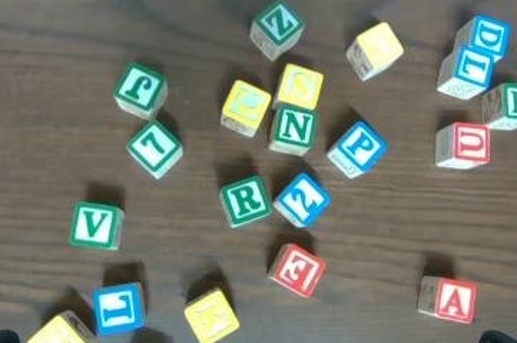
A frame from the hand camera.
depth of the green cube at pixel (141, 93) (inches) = 13.6
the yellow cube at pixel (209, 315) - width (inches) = 1.2
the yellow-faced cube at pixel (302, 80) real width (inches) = 1.2
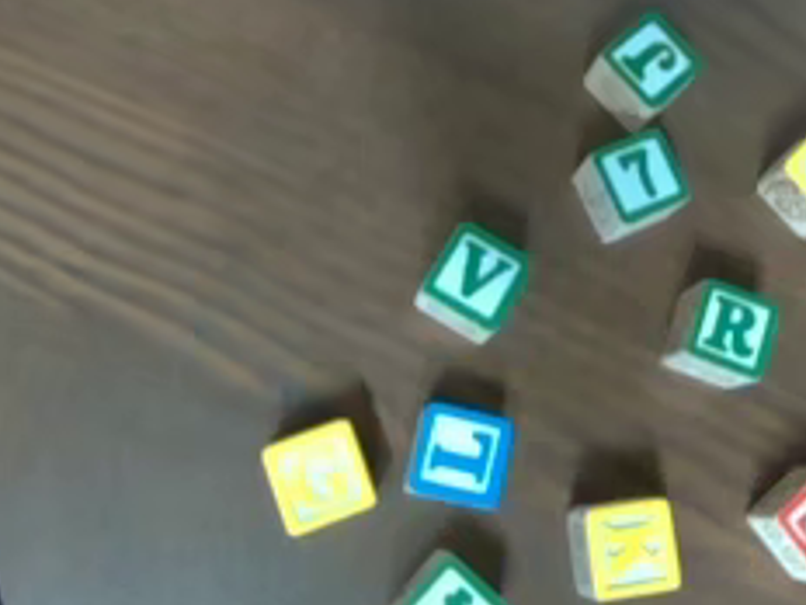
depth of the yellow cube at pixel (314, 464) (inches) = 14.6
